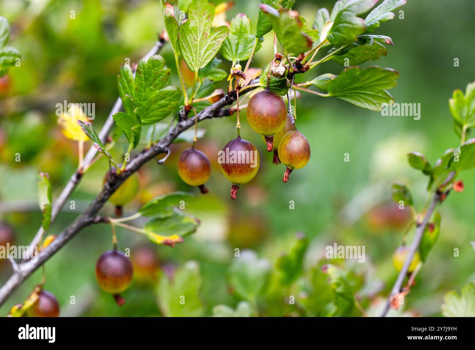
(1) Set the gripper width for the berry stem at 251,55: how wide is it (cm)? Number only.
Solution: 0.1
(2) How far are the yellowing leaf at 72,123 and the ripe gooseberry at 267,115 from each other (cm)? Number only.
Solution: 10.0
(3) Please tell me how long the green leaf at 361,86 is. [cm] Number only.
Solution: 3.2
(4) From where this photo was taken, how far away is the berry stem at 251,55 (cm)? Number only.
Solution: 25.7
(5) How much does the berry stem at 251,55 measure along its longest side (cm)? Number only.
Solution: 1.5
